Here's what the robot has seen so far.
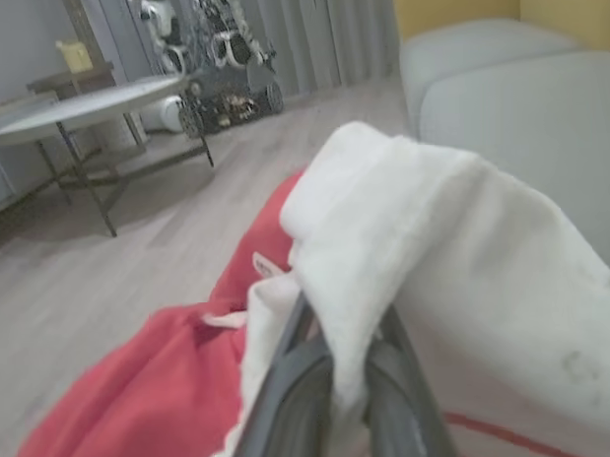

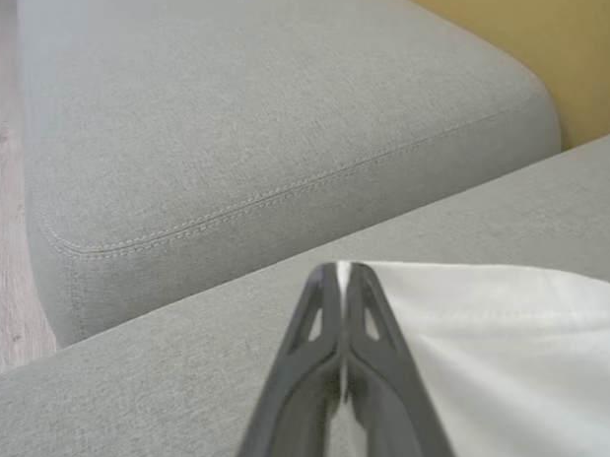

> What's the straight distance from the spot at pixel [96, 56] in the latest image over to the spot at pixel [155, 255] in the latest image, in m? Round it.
roughly 0.3 m
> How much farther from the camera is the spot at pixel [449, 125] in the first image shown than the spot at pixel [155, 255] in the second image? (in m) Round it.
0.6 m
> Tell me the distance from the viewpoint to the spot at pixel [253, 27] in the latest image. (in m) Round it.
roughly 0.6 m
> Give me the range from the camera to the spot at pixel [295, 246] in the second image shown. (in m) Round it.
roughly 0.4 m
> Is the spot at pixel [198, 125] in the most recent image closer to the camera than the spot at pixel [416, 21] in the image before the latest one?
yep
